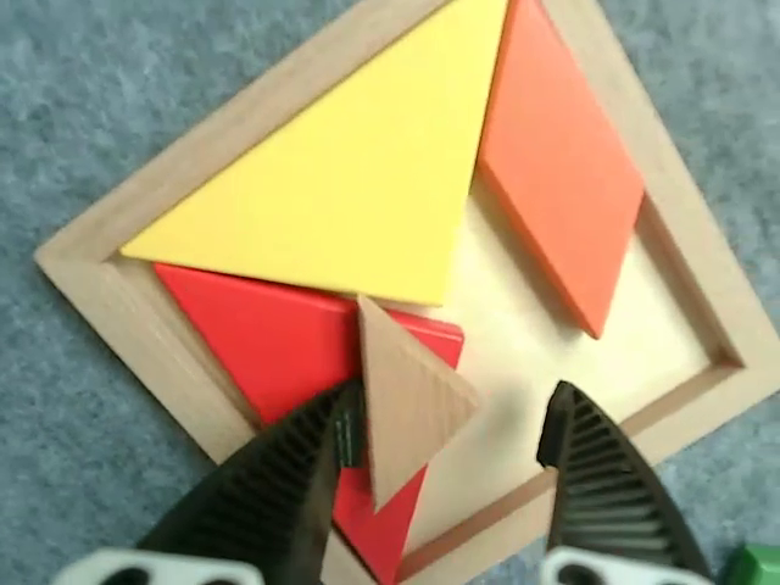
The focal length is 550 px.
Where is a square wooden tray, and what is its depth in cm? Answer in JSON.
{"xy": [244, 115], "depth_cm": 10.8}
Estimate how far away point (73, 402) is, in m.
0.130
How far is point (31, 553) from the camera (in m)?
0.139
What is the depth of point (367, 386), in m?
0.115
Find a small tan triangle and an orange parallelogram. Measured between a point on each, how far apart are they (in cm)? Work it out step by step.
Small tan triangle: pixel (408, 402), depth ≈ 11.7 cm
Orange parallelogram: pixel (556, 172), depth ≈ 11.4 cm
Difference across the image ≈ 5.7 cm
Depth difference = 11.7 - 11.4 = 0.3 cm
Total distance = sqrt(difference across the image^2 + depth difference^2) = sqrt(5.7^2 + 0.3^2) = 5.7 cm
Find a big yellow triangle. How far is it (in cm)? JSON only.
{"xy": [355, 195], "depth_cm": 11.2}
